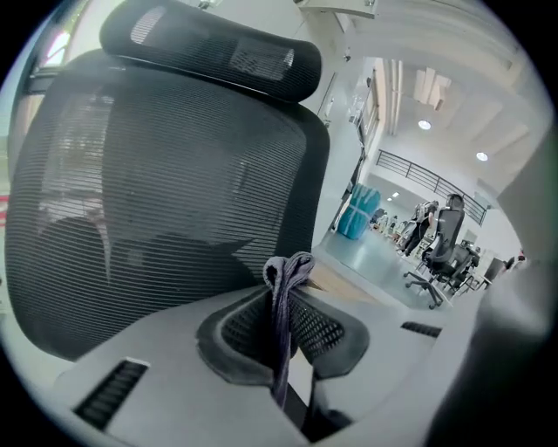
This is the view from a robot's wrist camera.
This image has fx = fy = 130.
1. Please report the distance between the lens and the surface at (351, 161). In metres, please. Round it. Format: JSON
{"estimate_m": 1.0}
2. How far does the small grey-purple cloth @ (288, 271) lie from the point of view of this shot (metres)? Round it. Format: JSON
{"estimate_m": 0.1}
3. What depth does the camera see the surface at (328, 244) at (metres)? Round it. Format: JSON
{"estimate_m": 1.6}
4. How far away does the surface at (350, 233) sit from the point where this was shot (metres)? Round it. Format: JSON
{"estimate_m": 2.2}
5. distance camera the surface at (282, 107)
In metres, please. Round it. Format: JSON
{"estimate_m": 0.2}
